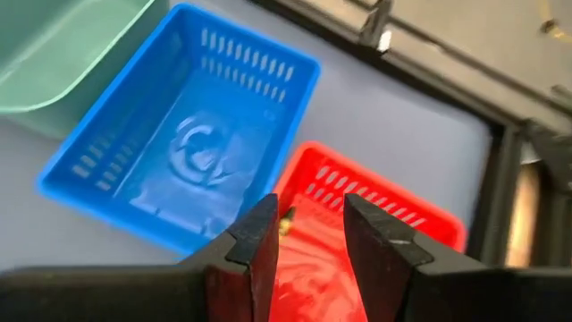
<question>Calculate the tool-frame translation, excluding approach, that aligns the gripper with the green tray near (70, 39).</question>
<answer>Slide 188 mm left and 65 mm up.</answer>
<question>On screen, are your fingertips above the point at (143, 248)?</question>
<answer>Yes.</answer>
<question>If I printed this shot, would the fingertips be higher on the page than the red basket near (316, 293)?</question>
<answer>Yes.</answer>
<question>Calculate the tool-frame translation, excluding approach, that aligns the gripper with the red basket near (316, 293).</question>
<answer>Slide 11 mm right and 101 mm down.</answer>
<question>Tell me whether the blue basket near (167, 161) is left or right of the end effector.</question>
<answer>Left, judging by the image.</answer>
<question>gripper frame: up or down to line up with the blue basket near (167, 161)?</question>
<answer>Go down.</answer>
